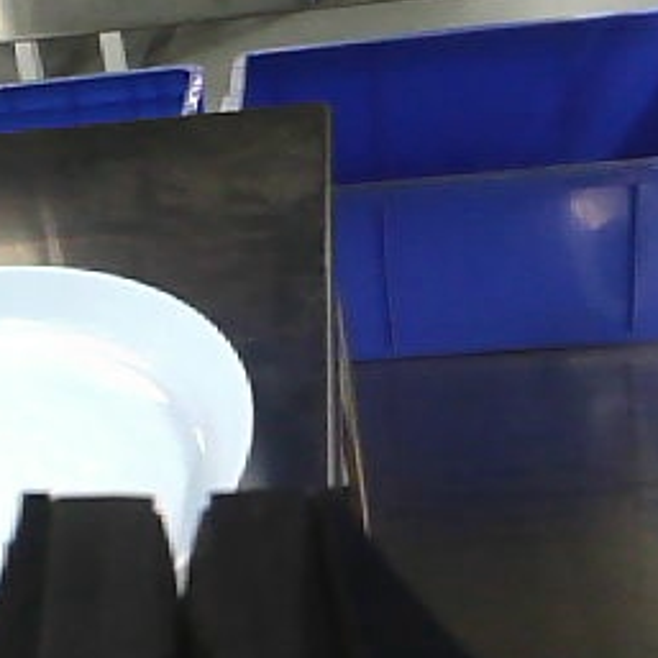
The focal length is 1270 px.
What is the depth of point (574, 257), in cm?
107.1
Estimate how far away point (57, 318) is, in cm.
39.3
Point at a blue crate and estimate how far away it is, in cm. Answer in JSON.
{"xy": [600, 180], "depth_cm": 103.0}
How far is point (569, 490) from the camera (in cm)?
92.4
